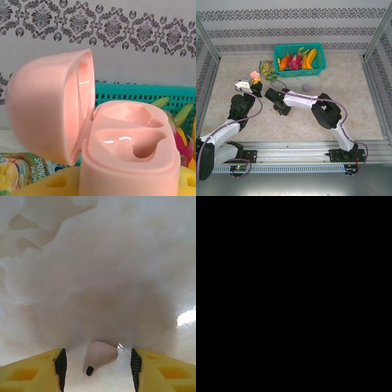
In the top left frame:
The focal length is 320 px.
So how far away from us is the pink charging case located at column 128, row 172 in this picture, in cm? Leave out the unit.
6.0
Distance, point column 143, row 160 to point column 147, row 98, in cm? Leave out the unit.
52.5
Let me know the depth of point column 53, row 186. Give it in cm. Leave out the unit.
8.2
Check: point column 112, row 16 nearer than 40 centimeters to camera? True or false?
false
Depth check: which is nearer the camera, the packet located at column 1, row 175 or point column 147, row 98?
packet located at column 1, row 175
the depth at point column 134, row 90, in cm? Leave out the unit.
58.0
